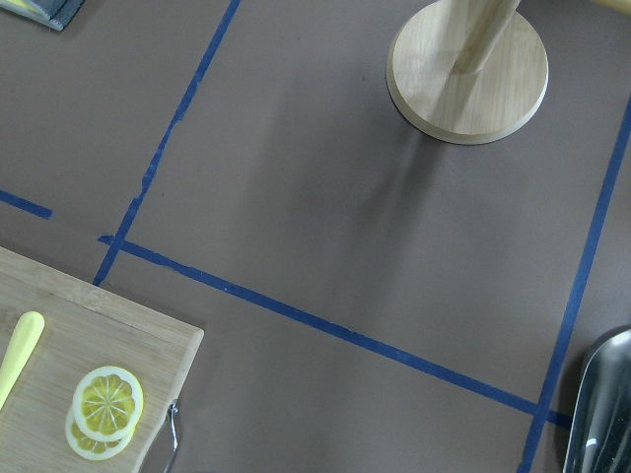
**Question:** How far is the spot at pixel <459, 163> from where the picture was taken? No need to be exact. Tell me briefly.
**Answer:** The spot at pixel <459, 163> sits about 422 mm away.

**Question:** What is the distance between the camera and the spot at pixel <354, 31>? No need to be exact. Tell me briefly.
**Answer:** The depth is 454 mm.

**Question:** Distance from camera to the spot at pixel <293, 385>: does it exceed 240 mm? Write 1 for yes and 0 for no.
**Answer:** 1

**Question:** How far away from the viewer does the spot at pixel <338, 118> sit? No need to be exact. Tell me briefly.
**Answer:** 436 mm from the camera.

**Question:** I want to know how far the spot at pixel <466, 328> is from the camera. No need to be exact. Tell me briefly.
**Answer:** It's 392 mm away.

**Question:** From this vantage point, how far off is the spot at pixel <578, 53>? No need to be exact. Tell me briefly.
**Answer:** It's about 437 mm away.

